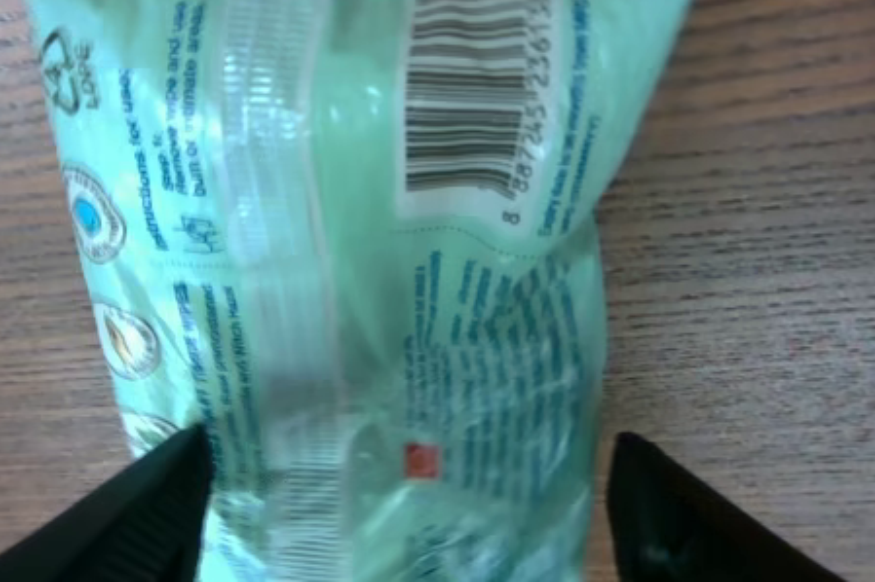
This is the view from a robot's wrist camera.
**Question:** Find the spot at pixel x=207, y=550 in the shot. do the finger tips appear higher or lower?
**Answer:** higher

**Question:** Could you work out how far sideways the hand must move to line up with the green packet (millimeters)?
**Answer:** left by 6 mm

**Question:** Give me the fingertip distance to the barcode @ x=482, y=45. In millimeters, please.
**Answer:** 62 mm

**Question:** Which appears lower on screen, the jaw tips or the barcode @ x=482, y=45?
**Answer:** the jaw tips

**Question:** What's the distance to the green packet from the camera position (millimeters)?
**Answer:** 65 mm

